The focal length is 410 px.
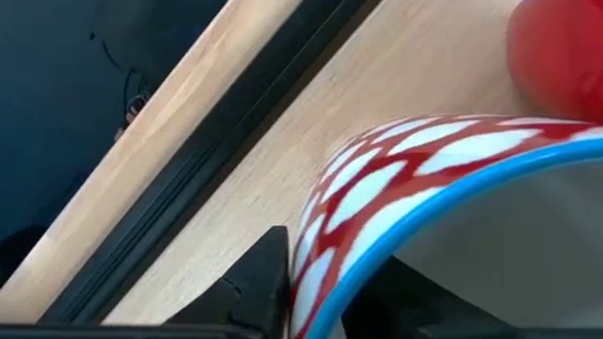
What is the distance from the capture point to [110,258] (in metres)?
0.181

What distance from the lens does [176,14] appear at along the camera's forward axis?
503 millimetres

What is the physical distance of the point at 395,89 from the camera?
0.479 ft

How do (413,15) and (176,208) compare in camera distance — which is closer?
(413,15)

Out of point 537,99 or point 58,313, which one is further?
point 58,313

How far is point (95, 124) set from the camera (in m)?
0.992

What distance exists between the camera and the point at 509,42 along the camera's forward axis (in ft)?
0.458

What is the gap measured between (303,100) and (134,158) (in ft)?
0.298

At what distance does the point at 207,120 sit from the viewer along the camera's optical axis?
172mm

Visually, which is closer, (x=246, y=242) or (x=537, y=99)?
(x=537, y=99)

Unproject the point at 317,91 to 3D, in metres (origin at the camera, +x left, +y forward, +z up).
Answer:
(-0.005, 0.146, 0.027)

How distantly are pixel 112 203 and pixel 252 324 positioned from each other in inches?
6.13

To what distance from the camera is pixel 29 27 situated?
94.8 cm

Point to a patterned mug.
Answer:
(466, 196)

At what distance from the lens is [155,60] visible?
0.529 metres

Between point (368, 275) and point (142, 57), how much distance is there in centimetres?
54.4

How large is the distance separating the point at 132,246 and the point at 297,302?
12.5cm

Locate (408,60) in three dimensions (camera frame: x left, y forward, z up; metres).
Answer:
(-0.037, 0.144, 0.038)
